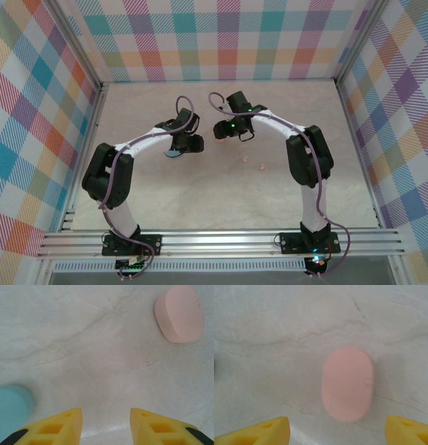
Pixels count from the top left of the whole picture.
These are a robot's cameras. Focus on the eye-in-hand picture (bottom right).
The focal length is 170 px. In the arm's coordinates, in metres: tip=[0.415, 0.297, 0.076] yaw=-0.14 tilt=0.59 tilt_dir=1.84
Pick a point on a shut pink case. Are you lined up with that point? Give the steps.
Shut pink case: pixel (348, 383)
Going straight down, the gripper lands at: (349, 410)
Error right in the image ≈ 0.000 m
Error up in the image ≈ 0.021 m
Image right, in the arm's axes = (cos(yaw), sin(yaw)) = (cos(-0.14), sin(-0.14)) = (0.990, -0.140)
Image up, in the arm's axes = (-sin(yaw), cos(yaw)) = (0.140, 0.990)
Move = error right × image right + error up × image up = 0.000 × (0.990, -0.140) + 0.021 × (0.140, 0.990) = (0.003, 0.021) m
New position = tip + move = (0.415, 0.297) + (0.003, 0.021) = (0.418, 0.318) m
Distance to move = √(0.003² + 0.021²) = 0.021 m
Lined up (within 0.02 m)? 0.021 ≥ 0.02, so no
